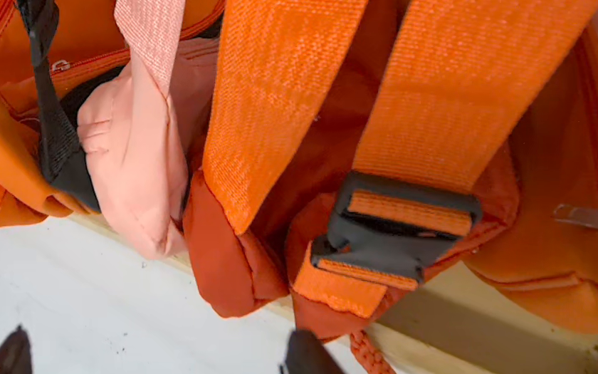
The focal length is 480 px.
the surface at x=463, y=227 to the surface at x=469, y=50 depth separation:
3.9 centimetres.
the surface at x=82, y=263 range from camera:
41.0 centimetres.
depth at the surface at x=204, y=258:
25.0 centimetres.
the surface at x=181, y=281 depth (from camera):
41.3 centimetres.
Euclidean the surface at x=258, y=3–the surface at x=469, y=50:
5.7 centimetres.
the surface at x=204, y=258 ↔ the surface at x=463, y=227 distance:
12.2 centimetres.
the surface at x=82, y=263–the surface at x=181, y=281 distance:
9.1 centimetres.
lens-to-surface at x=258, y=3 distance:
13.0 centimetres.
